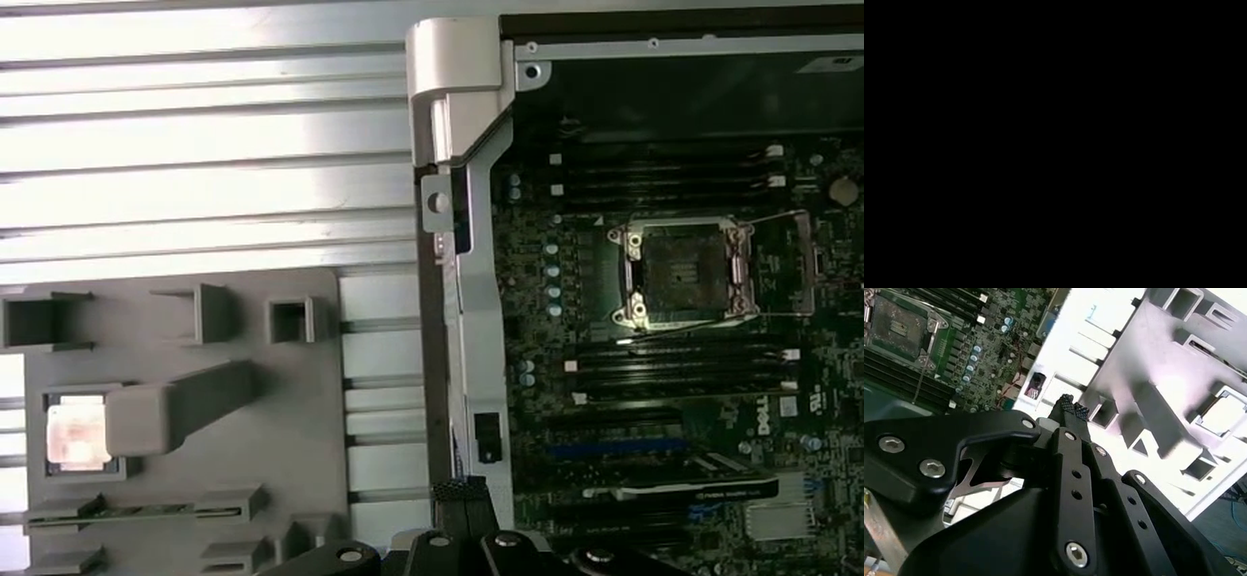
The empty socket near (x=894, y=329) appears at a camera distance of 0.32 m.
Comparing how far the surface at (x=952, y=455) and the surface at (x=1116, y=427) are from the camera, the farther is the surface at (x=1116, y=427).
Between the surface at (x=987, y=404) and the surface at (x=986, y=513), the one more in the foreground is the surface at (x=986, y=513).
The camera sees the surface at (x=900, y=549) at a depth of 0.06 m.
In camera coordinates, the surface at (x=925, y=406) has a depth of 0.37 m.
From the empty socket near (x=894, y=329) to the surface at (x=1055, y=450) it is 0.31 m.
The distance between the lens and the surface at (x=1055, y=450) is 0.10 m.
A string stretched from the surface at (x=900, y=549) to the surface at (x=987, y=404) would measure 0.32 m.
